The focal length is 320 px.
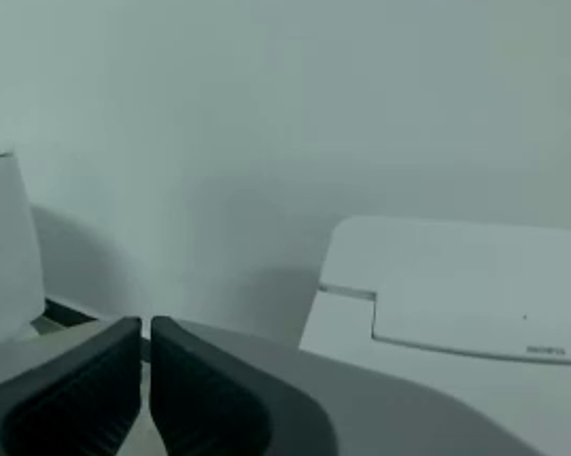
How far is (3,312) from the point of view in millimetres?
370

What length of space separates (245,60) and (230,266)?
340 mm

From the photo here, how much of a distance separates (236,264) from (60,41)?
53.9 cm

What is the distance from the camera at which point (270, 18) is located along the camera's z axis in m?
0.387

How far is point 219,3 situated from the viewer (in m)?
0.382

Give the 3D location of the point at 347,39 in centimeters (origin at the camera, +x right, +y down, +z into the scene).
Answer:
(9.3, -23.1, 38.9)

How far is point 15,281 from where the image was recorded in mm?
386

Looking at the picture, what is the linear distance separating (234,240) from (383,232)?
10.08 inches

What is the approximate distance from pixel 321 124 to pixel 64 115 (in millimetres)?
484

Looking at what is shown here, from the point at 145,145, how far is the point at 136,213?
0.141 meters

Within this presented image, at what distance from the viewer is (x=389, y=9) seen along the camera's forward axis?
366 millimetres

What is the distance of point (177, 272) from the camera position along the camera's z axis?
23.78 inches

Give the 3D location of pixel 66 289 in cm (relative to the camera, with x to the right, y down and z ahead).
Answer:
(-55.6, 18.9, 72.4)

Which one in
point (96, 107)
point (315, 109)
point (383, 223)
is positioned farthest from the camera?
point (96, 107)

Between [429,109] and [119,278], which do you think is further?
[119,278]

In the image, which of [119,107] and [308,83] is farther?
[119,107]

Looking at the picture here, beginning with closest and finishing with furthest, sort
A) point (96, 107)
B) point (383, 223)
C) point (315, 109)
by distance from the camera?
point (383, 223) < point (315, 109) < point (96, 107)

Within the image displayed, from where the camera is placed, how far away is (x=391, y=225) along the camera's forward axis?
0.383 m

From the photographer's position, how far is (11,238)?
1.212 feet

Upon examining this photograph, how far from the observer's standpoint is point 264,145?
467 mm

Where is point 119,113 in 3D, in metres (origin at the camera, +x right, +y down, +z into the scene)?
(-0.276, -0.198, 0.481)

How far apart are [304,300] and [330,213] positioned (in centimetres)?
16.2

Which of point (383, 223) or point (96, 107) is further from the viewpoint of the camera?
point (96, 107)
